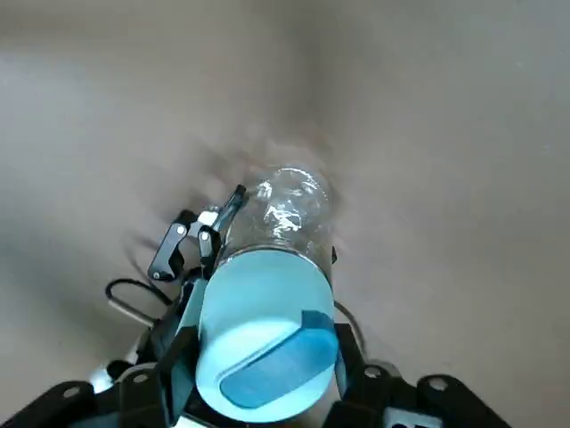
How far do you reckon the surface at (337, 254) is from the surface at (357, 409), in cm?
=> 26.1 cm
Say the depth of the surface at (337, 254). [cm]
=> 34.1 cm
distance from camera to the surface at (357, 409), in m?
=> 0.082 m
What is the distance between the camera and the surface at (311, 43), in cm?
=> 27.5 cm
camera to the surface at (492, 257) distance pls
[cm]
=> 32.6 cm
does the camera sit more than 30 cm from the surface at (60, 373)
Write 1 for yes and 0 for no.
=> 1
